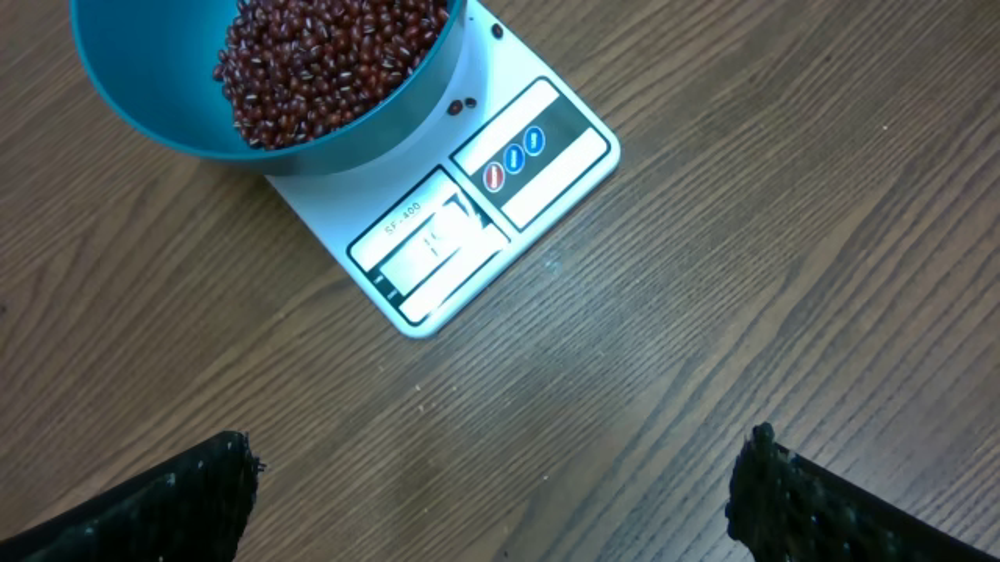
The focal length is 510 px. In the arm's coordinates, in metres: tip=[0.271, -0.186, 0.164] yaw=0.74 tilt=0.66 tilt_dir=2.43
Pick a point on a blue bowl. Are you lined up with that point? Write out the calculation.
Blue bowl: at (150, 41)
Spot straight below the gripper: (530, 413)
Error right in the image: about -0.173 m
Error up in the image: about 0.168 m
Image right, in the arm's axes = (cos(yaw), sin(yaw)) = (cos(0.74), sin(0.74)) = (0.738, 0.674)
Image up, in the arm's axes = (-sin(yaw), cos(yaw)) = (-0.674, 0.738)
Move = error right * image right + error up * image up = -0.173 * (0.738, 0.674) + 0.168 * (-0.674, 0.738) = (-0.241, 0.007) m
New position = tip + move = (0.271, -0.186) + (-0.241, 0.007) = (0.030, -0.179) m
Length of the move = sqrt((-0.241)^2 + 0.007^2) = 0.241 m
Lined up (within 0.02 m)? 0.241 >= 0.02, so no
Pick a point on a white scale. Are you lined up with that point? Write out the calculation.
White scale: at (428, 217)
Spot straight below the gripper: (530, 413)
Error right in the image: about -0.052 m
Error up in the image: about 0.099 m
Image right, in the arm's axes = (cos(yaw), sin(yaw)) = (cos(0.74), sin(0.74)) = (0.738, 0.674)
Image up, in the arm's axes = (-sin(yaw), cos(yaw)) = (-0.674, 0.738)
Move = error right * image right + error up * image up = -0.052 * (0.738, 0.674) + 0.099 * (-0.674, 0.738) = (-0.105, 0.038) m
New position = tip + move = (0.271, -0.186) + (-0.105, 0.038) = (0.166, -0.148) m
Length of the move = sqrt((-0.105)^2 + 0.038^2) = 0.112 m
Lined up (within 0.02 m)? 0.112 >= 0.02, so no
